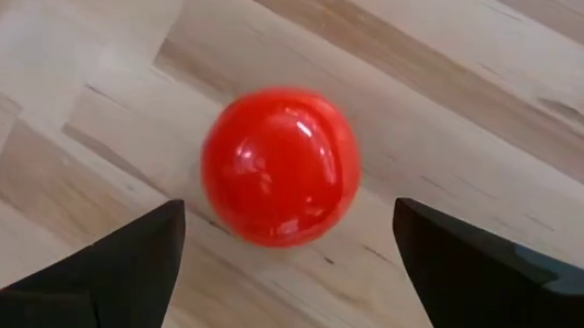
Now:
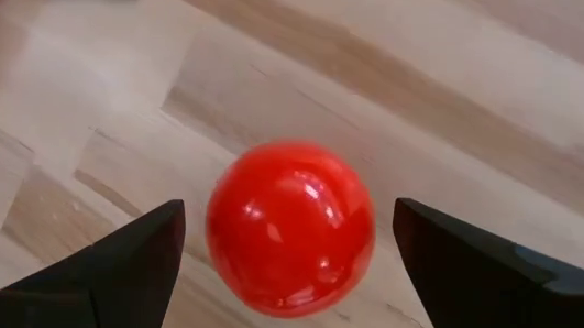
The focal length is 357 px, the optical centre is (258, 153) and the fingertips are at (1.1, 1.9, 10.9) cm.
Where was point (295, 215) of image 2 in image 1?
[287, 152]
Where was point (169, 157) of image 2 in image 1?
[161, 112]
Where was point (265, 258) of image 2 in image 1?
[259, 192]
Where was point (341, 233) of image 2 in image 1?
[331, 169]
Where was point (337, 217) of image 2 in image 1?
[327, 155]
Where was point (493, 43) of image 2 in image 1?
[467, 6]
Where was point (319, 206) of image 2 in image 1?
[311, 143]
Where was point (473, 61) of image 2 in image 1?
[449, 21]
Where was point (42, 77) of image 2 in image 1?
[30, 31]
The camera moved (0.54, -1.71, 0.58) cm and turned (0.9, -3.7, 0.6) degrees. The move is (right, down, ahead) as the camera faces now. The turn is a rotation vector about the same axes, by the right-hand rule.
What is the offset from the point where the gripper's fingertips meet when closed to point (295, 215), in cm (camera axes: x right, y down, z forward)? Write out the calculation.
Match in image 1: (287, 152)
Lens distortion: small
With the camera's turn undone = (287, 152) rotated by (-0.9, 3.7, -0.6) degrees = (310, 157)
Shift in y = 157 - 215 = -58 px
Pixels from centre = 157 - 153 = 4 px
Depth = (focal length * move down - pixels from centre * move ahead) / shift = (357 * (-1.71) - 4 * 0.58) / (-58) = (-610.47 - 2.32) / (-58) = -612.79 / (-58) = 10.6 cm
Right of the camera = (x - centre x) * depth / focal length = (295 - 258) * 10.6 / 357 = 1.1 cm
Down from the camera = (y - centre y) * depth / focal length = (215 - 153) * 10.6 / 357 = 1.8 cm
Offset = (right, down, depth) - fingertips = (1.1, 1.8, 10.6) - (1.1, 1.9, 10.9) = (0.0, -0.1, -0.3) cm
Would the fingertips close on that exact spot? yes
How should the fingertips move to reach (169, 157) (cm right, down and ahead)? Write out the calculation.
Match in image 1: (161, 112)
Lens distortion: small
With the camera's turn undone = (161, 112) rotated by (-0.9, 3.7, -0.6) degrees = (185, 119)
Shift in y = 119 - 157 = -38 px
Pixels from centre = 119 - 153 = -34 px
Depth = (focal length * move down - pixels from centre * move ahead) / shift = (357 * (-1.71) - (-34) * 0.58) / (-38) = (-610.47 - (-19.72)) / (-38) = -590.75 / (-38) = 15.5 cm
Right of the camera = (x - centre x) * depth / focal length = (169 - 258) * 15.5 / 357 = -3.9 cm
Down from the camera = (y - centre y) * depth / focal length = (157 - 153) * 15.5 / 357 = 0.2 cm
Offset = (right, down, depth) - fingertips = (-3.9, 0.2, 15.5) - (1.1, 1.9, 10.9) = (-5.0, -1.7, 4.6) cm
Would the fingertips close on that exact spot? no
